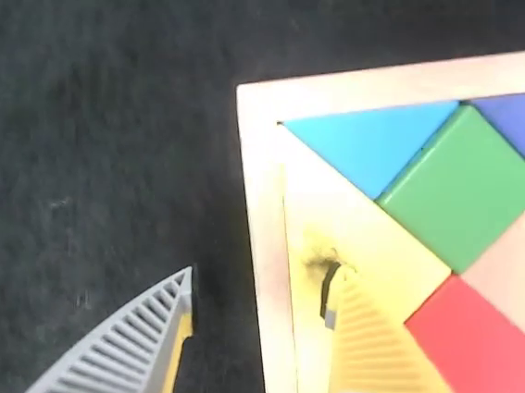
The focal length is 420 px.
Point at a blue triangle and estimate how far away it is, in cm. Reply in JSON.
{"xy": [369, 145], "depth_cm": 12.2}
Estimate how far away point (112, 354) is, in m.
0.090
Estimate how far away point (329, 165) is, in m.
0.124
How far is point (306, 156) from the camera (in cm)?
12.3
